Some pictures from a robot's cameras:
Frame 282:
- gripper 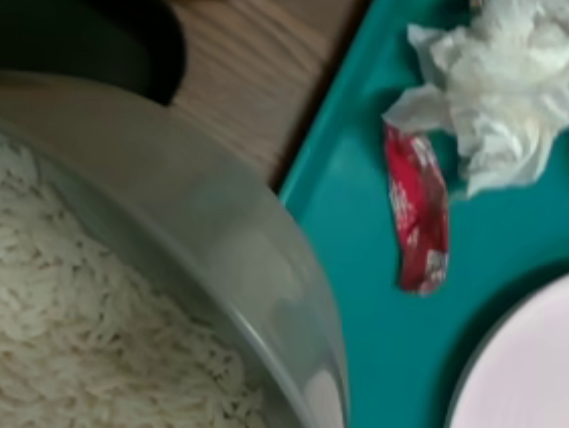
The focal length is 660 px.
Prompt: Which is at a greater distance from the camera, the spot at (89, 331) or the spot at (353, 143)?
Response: The spot at (353, 143), I'd say.

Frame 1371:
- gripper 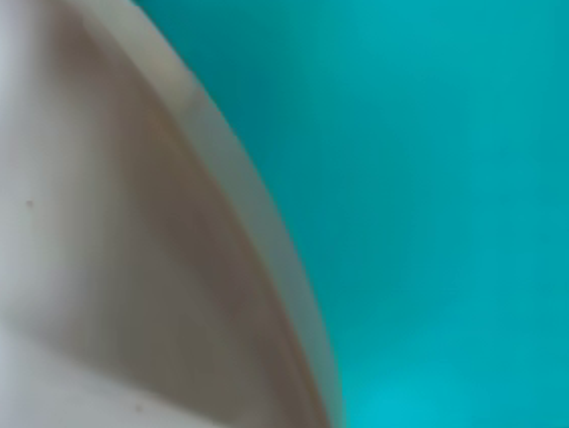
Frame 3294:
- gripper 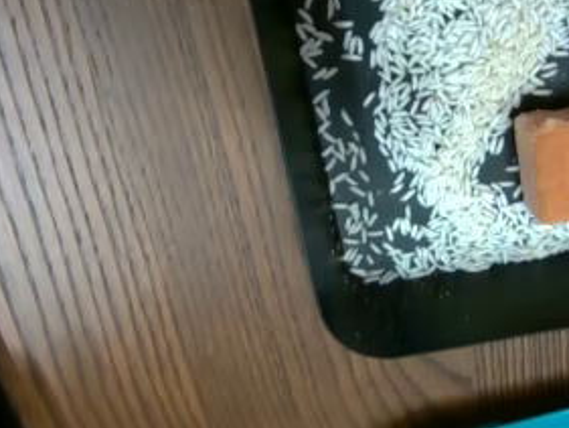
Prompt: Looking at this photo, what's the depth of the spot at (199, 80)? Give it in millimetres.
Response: It's about 239 mm away.

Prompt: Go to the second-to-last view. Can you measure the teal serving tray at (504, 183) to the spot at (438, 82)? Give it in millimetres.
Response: About 50 mm apart.

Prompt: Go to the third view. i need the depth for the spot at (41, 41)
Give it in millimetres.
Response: It's 238 mm away.

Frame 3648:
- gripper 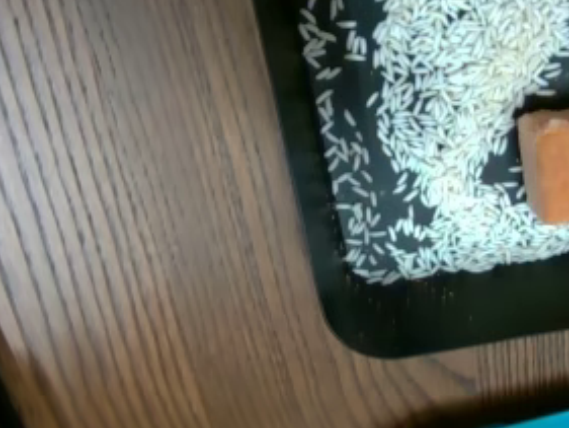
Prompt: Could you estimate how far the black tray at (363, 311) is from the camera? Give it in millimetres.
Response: I'd say 261 mm.

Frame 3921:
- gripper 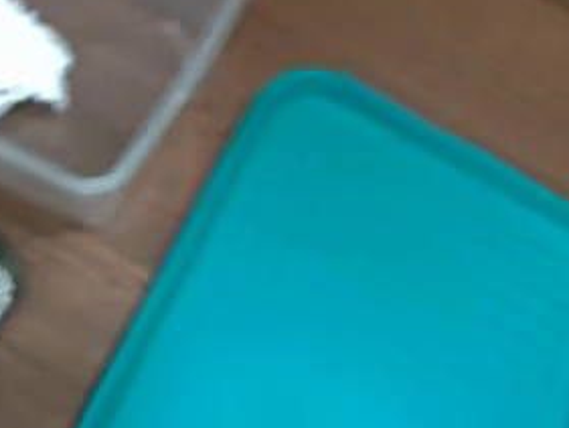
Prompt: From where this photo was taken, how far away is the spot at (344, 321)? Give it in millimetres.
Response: The depth is 418 mm.

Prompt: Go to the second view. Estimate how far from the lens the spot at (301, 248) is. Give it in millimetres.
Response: Depth: 269 mm.

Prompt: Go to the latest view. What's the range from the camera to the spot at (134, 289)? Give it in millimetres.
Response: It's 395 mm away.

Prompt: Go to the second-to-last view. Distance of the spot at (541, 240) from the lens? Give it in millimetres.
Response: Maybe 251 mm.

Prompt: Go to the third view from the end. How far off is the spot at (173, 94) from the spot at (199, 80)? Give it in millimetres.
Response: Around 11 mm, point to point.

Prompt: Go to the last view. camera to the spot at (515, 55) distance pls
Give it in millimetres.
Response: 526 mm or so.

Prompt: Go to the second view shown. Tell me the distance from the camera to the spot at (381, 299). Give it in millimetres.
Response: Maybe 272 mm.

